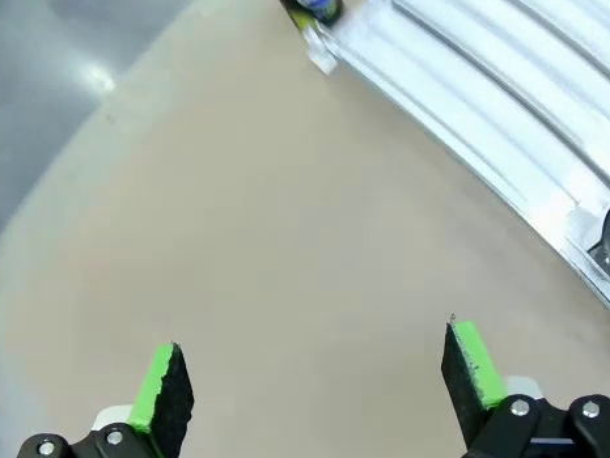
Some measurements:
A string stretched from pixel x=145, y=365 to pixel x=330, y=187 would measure 24.8 centimetres.
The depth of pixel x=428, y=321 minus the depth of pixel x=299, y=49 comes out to -7.0 centimetres.
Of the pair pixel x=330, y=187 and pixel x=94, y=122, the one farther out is pixel x=94, y=122.
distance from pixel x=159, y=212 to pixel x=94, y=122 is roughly 15.6 centimetres
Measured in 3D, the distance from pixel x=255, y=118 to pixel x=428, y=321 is 23.8 centimetres.
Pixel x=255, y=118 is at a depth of 43.1 centimetres.
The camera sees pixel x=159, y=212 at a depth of 45.2 centimetres.
